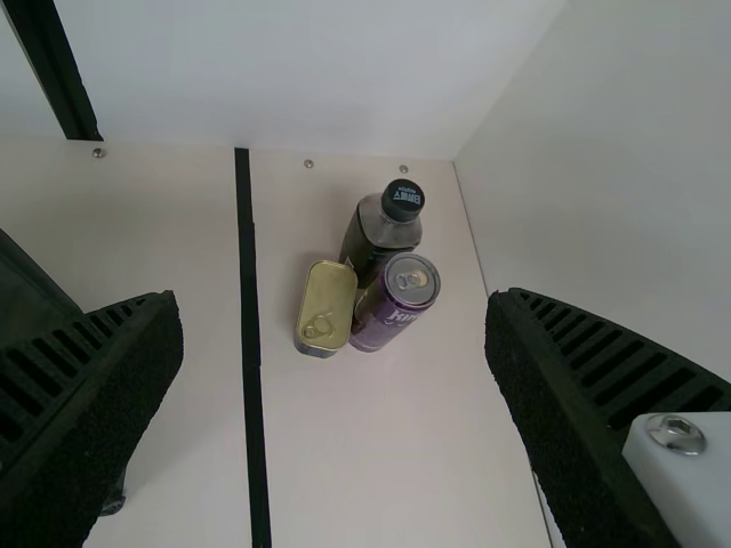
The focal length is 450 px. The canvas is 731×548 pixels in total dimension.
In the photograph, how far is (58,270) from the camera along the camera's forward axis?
471 mm

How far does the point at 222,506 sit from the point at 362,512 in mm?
138

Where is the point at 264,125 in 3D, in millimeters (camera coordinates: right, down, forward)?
(-129, -187, 566)

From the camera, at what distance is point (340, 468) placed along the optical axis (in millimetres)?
464

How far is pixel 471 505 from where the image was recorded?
485mm

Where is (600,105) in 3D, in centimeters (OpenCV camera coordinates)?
(22.5, -16.2, 42.9)

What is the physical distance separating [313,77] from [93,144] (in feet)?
0.926

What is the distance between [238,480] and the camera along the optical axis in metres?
0.434

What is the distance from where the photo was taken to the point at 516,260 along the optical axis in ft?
1.822

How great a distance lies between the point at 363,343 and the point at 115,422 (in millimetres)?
423

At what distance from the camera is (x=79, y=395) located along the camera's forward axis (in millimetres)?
75

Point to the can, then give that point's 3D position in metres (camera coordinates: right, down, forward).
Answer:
(393, 300), at (0.024, 0.024, 0.397)

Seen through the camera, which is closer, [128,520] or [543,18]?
[128,520]

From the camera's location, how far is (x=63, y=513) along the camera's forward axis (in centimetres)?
6.9

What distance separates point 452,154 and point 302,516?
52.0 centimetres

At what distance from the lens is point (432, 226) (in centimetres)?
63.0

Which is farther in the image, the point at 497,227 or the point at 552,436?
the point at 497,227

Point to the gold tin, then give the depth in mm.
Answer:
(327, 300), 489 mm

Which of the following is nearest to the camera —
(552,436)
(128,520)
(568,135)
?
(552,436)

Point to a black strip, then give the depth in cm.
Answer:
[247, 341], 49.3 cm

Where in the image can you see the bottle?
[376,238]
